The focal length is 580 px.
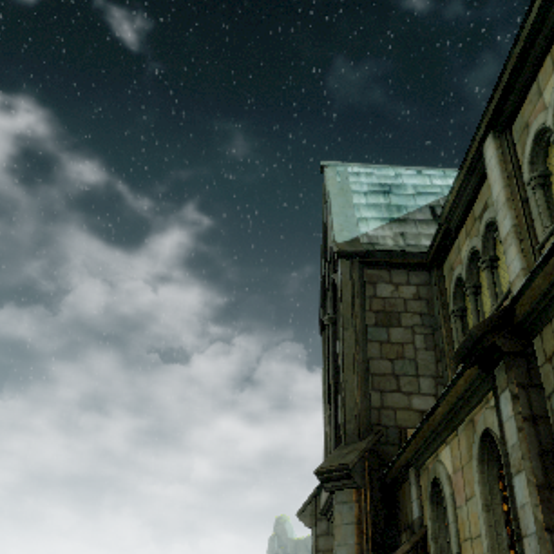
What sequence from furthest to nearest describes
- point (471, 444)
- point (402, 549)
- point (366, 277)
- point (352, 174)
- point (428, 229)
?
point (352, 174), point (428, 229), point (366, 277), point (402, 549), point (471, 444)

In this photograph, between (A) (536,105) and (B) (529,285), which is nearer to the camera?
(B) (529,285)

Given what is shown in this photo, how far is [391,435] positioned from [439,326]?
2.96 meters

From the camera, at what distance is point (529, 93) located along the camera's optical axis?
10.3m

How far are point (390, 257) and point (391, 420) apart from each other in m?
4.30

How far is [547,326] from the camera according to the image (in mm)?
5992

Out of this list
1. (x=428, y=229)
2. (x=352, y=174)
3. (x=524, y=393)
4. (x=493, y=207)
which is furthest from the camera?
(x=352, y=174)

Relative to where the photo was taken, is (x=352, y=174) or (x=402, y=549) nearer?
(x=402, y=549)

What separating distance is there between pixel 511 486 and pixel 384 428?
22.8ft

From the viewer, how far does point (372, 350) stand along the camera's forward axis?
45.1 feet

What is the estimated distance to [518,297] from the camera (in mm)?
6229

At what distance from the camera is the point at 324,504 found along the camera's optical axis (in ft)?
45.5

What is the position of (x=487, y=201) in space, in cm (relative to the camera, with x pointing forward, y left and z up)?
(1187, -412, 142)

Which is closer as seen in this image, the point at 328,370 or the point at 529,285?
the point at 529,285

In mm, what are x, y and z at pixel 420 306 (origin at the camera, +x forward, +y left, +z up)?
(14476, -3490, -801)

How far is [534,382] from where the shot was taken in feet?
19.7

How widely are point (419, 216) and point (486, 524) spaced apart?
439 inches

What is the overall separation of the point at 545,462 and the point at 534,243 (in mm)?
4788

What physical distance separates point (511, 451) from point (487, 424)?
4.40ft

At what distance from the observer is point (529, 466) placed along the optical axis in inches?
218

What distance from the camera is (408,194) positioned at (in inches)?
712

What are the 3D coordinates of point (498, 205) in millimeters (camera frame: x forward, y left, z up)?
(10594, -3867, 1204)

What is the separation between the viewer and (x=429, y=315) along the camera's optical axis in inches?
565
